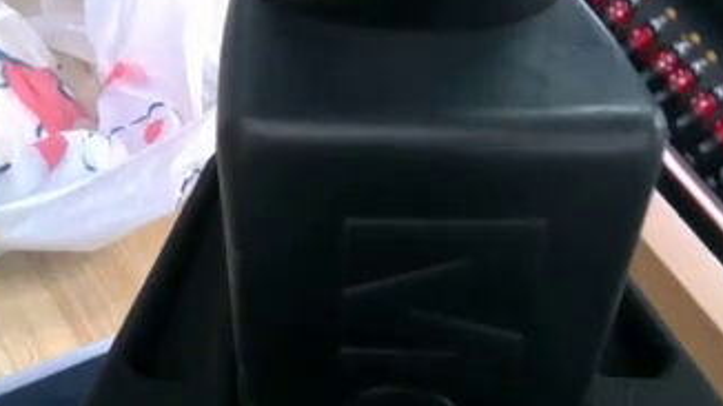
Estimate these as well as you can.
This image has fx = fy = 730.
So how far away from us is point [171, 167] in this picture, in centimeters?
26.2 cm
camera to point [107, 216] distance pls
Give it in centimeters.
22.4 cm
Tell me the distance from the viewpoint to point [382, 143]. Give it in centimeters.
5.5 cm
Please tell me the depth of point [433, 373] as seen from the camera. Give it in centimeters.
6.6 cm
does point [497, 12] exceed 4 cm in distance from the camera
yep
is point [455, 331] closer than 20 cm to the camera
yep
